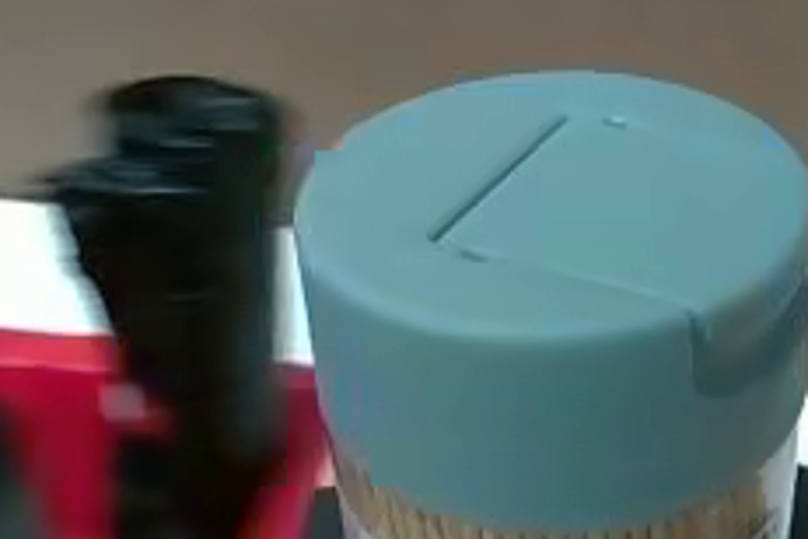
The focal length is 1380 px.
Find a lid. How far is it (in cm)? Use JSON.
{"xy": [557, 260], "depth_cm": 11.1}
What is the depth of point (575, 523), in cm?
11.1
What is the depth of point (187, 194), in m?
0.303
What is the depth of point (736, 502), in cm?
11.7
